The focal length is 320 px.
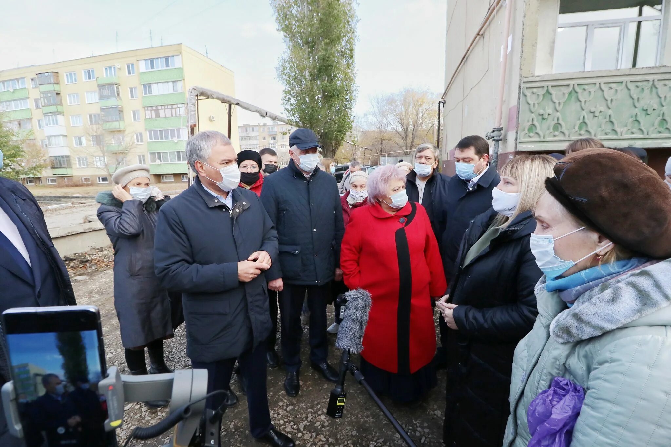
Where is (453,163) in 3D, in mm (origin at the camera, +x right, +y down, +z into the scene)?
(3907, -1978, 10570)

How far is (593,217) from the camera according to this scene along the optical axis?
895mm

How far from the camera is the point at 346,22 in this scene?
746 inches

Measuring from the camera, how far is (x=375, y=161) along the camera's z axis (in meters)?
42.5

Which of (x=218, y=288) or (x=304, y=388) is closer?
(x=218, y=288)

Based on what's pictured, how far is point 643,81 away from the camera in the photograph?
514 centimetres

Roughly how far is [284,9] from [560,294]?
21.5 m

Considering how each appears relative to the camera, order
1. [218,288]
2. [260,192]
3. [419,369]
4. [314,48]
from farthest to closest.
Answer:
[314,48] > [260,192] > [419,369] > [218,288]

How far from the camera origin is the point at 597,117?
534cm

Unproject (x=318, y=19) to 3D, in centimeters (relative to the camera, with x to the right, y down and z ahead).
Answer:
(-97, -1152, 1811)

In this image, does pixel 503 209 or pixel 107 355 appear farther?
pixel 107 355

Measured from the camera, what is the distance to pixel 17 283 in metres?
1.71

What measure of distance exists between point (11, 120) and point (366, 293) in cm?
5072

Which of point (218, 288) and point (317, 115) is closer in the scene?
point (218, 288)

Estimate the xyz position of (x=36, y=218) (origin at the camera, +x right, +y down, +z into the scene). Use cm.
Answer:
(-180, -3, 193)

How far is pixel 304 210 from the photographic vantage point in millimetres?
2777

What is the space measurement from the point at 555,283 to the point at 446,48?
1520 centimetres

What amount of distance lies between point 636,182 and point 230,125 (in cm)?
957

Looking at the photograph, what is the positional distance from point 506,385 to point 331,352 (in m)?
2.02

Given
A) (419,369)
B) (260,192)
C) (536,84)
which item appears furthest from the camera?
(536,84)

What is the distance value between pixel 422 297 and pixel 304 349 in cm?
167

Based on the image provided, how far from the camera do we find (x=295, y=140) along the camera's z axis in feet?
9.27

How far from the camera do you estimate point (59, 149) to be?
3675 centimetres
